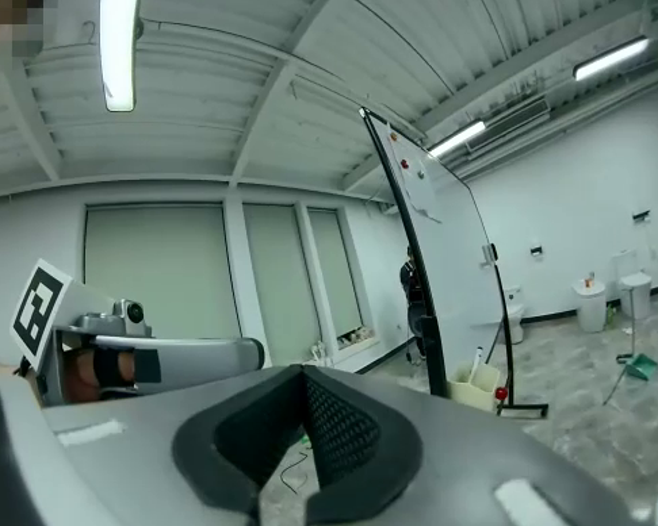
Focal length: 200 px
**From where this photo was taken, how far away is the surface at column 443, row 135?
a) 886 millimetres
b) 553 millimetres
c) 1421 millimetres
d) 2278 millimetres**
d

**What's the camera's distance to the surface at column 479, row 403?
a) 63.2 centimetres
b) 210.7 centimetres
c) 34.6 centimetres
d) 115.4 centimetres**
c

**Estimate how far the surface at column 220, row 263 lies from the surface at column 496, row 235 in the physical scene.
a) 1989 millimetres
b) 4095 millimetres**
b

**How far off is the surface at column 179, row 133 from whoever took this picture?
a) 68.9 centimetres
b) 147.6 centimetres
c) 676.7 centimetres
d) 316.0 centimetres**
b

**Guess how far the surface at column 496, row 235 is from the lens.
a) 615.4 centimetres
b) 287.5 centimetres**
b

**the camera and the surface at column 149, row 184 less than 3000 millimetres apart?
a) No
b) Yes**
b

